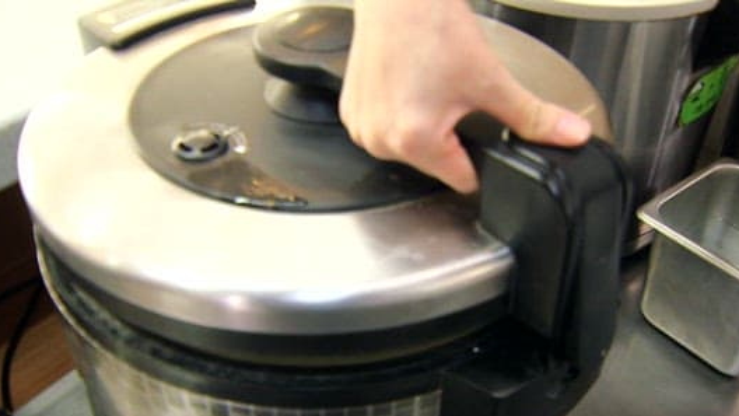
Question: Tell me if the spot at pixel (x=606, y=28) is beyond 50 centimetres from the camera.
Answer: Yes.

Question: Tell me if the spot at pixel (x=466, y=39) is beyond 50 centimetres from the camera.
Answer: Yes.

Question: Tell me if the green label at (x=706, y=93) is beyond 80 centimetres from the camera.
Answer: Yes.

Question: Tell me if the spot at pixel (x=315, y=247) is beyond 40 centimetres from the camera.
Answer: Yes.

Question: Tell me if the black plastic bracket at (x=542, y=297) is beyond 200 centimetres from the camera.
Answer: No.

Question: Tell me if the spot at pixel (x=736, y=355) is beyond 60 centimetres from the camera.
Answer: Yes.

